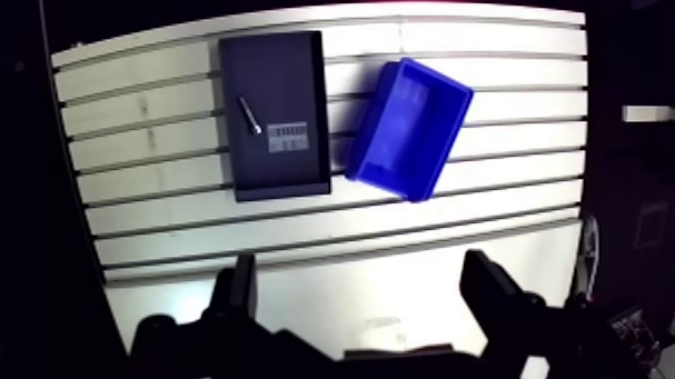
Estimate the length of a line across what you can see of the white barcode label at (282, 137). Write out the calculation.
Real size ~ 5.0 cm
Endpoints: (268, 139), (307, 135)
Size in pixels = sqrt((307 - 268)**2 + (139 - 135)**2) = 39 px
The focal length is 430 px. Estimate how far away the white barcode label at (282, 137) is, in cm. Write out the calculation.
Depth = focal length * real size / size in pixels = 430 * 5.0 / 39 = 55.1 cm
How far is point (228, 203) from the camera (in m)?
0.580
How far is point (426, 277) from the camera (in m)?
0.626
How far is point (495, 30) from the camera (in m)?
0.508
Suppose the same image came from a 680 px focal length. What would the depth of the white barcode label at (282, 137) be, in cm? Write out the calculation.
Depth = focal length * real size / size in pixels = 680 * 5.0 / 39 = 87.2 cm
